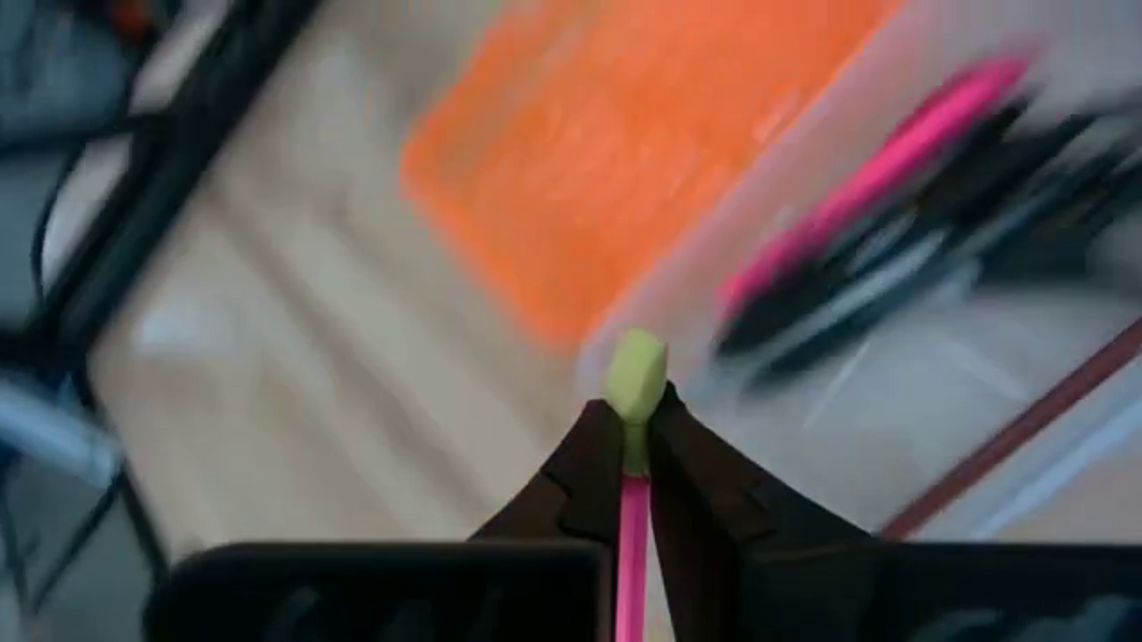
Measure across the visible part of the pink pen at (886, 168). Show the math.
Actual size ≈ 13.2 cm
Edge pixels: (730, 309), (1013, 55)
Size in the image = √((1013 − 730)² + (309 − 55)²) = 380 px
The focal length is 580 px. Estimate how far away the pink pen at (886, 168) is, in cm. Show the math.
Depth = focal length × actual size ÷ size in the image = 580 × 13.2 ÷ 380 = 20.1 cm
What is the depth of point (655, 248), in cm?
25.1
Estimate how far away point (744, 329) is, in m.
0.217
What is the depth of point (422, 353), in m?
0.301
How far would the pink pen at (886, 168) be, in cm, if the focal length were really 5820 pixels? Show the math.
Depth = focal length × actual size ÷ size in the image = 5820 × 13.2 ÷ 380 = 202.2 cm
